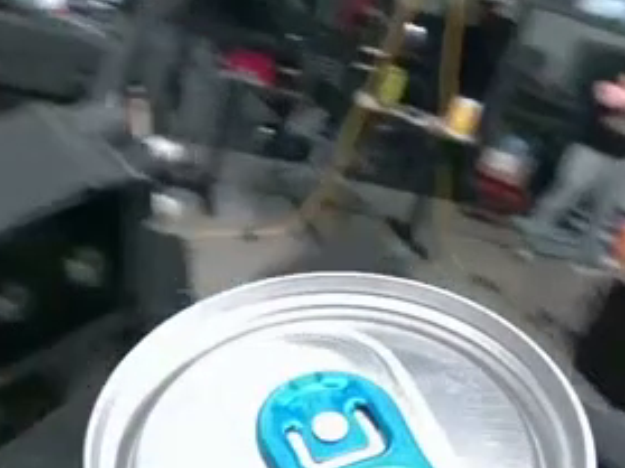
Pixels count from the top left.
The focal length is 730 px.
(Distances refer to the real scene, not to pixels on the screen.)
Find the distance between the point at [574, 428] and the point at [563, 184].
Roughly 15.8 feet.
Depth estimate for the point at [563, 184], please.
It's 15.3 feet away.
Tell me the distance between the camera and the point at [547, 157].
It's roughly 15.3 feet from the lens.
Tell me how much more distant the point at [368, 23] is than the point at [21, 236].
The point at [368, 23] is farther by 13.5 feet.
I'm checking: the point at [574, 428] further than 0.6 feet from the camera? Yes or no?
No.
Give an estimate of the distance between the point at [547, 157] and the point at [171, 72].
approx 7.7 feet
What is the distance between the camera and the point at [247, 361]?
Approximately 0.3 feet.
Give me the depth of the point at [171, 72].
Depth: 13.7 feet.
